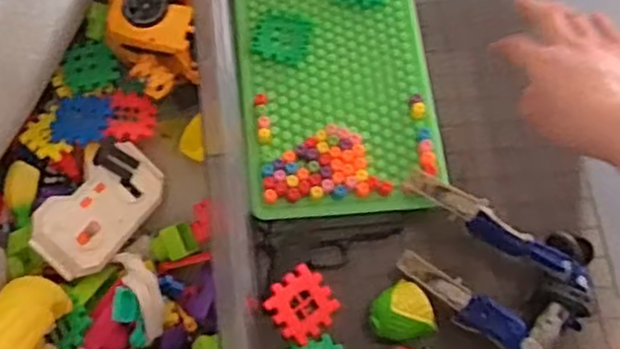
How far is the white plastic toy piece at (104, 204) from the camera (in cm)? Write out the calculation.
Opposite edges: (149, 159), (44, 264)
Real span ~ 12.7 cm
Span in the image = sqrt((149 - 44)**2 + (264 - 159)**2) = 148 px
Focal length ~ 730 px
Depth = focal length * real span / span in the image = 730 * 12.7 / 148 = 62.6 cm
